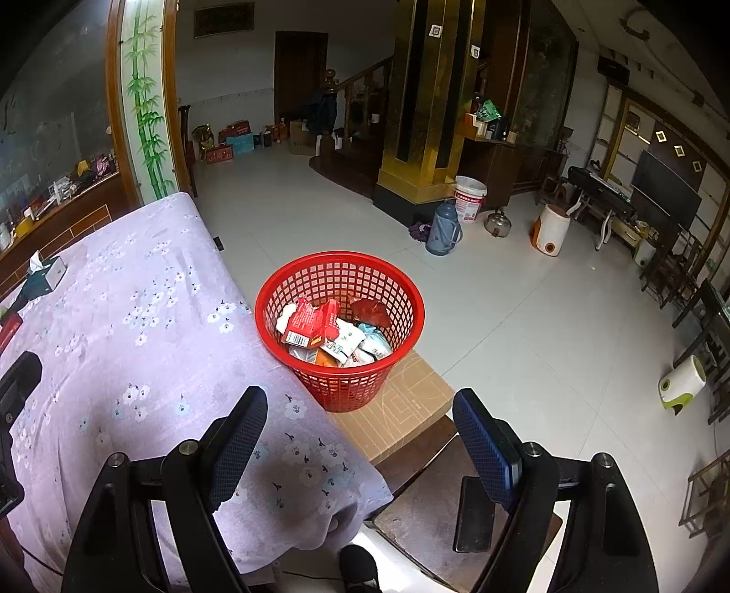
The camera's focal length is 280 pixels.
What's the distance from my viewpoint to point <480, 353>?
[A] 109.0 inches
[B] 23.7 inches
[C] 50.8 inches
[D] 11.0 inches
C
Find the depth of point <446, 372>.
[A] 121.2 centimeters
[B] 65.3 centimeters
A
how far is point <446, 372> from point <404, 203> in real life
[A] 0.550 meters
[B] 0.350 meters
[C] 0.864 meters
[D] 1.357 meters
D
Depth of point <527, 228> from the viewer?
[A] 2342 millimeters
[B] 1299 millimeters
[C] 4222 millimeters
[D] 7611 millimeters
A
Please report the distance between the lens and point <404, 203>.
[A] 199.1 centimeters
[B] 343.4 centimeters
A
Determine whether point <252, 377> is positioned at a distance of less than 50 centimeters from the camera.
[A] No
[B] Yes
B
